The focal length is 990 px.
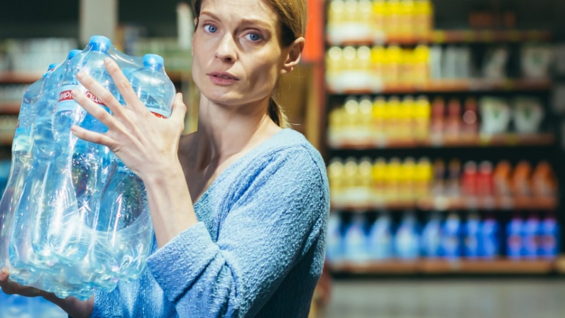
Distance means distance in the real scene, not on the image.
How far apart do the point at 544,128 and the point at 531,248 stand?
1.25m

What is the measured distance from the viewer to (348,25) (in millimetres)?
9198

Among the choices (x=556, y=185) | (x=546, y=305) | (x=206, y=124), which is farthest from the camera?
(x=556, y=185)

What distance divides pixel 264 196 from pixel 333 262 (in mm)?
7818

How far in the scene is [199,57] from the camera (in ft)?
5.40

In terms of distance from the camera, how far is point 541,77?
31.3ft

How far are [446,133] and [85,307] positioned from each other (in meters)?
7.79

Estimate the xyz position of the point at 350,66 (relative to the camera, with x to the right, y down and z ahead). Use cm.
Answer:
(63, -85, 923)

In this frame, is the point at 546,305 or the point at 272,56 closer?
the point at 272,56

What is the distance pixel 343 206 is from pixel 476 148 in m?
1.60

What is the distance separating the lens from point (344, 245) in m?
9.26

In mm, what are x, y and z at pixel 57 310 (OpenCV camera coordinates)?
(-709, 477, 3078)

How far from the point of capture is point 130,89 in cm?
151

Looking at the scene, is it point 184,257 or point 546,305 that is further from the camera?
point 546,305

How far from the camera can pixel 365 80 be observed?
9.25 m

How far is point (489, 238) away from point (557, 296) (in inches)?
40.5

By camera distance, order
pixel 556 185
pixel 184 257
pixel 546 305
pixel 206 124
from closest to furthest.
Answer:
1. pixel 184 257
2. pixel 206 124
3. pixel 546 305
4. pixel 556 185

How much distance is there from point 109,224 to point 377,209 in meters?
7.70

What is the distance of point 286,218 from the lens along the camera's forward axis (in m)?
1.51

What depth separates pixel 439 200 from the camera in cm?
930

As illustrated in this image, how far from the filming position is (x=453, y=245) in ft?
30.6

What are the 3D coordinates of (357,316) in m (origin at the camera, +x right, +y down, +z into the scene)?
(0.57, 1.21, 7.66)

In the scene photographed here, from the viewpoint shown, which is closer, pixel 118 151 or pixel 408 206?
pixel 118 151
